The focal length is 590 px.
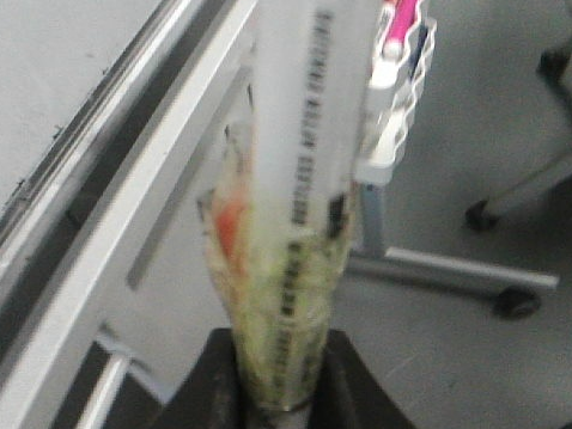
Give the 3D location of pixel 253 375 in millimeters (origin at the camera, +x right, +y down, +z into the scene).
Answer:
(-6, 28, 105)

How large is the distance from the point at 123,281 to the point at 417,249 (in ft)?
3.062

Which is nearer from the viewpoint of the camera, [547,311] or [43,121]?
[43,121]

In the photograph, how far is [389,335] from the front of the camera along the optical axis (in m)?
1.050

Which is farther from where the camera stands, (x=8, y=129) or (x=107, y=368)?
(x=107, y=368)

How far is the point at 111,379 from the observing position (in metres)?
0.276

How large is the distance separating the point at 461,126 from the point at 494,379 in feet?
1.890

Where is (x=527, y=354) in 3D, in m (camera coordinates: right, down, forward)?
(0.406, 0.236, 1.011)

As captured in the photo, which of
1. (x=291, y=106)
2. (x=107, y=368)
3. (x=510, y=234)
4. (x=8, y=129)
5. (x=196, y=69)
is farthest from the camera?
(x=510, y=234)

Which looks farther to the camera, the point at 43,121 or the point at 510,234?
the point at 510,234

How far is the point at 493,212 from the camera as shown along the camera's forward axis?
1175 millimetres

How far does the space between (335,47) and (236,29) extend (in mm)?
279

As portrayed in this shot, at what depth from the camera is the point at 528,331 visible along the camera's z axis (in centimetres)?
103.3

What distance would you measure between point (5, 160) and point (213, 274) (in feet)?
0.398

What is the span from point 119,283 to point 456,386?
84.8 cm

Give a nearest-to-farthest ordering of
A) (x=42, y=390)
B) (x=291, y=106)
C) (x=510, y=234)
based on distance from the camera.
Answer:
(x=291, y=106), (x=42, y=390), (x=510, y=234)

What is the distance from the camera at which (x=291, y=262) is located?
88mm

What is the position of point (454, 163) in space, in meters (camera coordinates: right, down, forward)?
(0.357, -0.110, 1.260)

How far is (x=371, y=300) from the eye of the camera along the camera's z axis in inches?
42.98

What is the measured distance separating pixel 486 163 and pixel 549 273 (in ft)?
0.893

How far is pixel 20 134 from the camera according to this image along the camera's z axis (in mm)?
196

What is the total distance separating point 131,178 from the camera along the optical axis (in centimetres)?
26.8

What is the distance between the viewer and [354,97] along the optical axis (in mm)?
76
